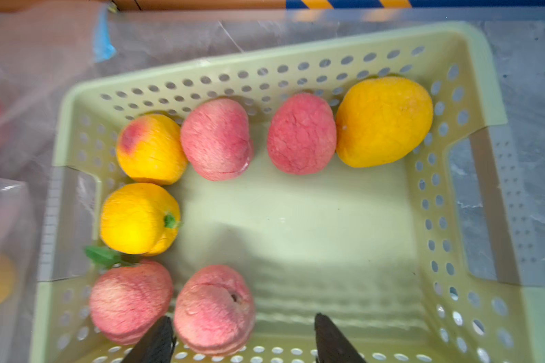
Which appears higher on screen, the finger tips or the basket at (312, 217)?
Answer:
The basket at (312, 217)
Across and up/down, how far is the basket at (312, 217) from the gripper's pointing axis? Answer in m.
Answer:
Right by 0.062 meters, down by 0.021 meters
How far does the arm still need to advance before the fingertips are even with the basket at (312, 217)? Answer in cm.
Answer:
About 11.9 centimeters
